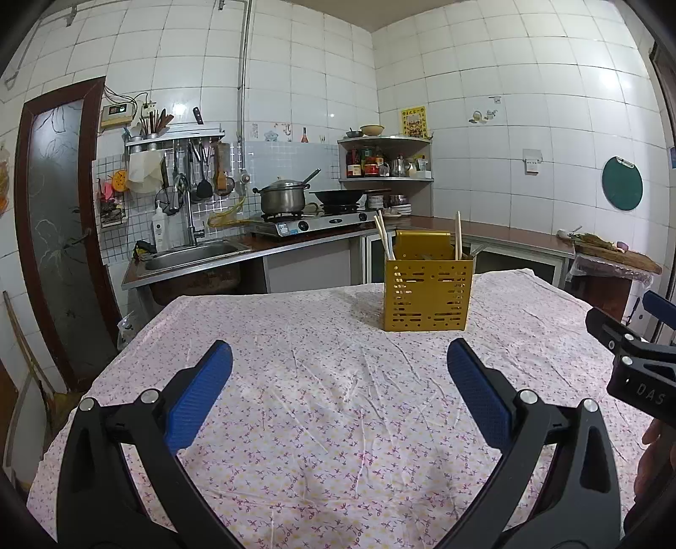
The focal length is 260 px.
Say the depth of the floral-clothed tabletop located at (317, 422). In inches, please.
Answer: 10.3 inches
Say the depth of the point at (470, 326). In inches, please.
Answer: 17.2 inches
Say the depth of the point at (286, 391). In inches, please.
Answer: 12.2 inches
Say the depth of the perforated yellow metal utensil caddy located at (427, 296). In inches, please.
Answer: 16.8 inches
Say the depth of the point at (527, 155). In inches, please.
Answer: 51.5 inches
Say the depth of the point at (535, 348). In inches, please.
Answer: 13.0 inches
